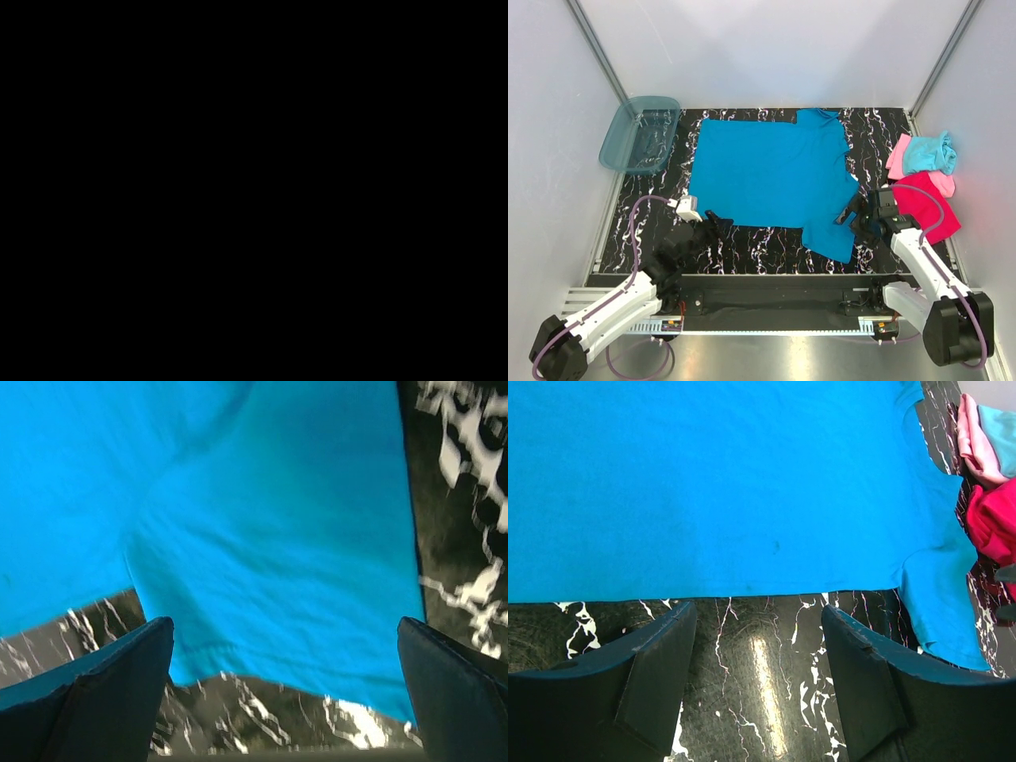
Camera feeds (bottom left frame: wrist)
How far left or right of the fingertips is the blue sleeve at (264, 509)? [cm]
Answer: 0.9 cm left or so.
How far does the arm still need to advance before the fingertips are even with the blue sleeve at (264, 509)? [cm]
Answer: 6.0 cm along the approach axis.
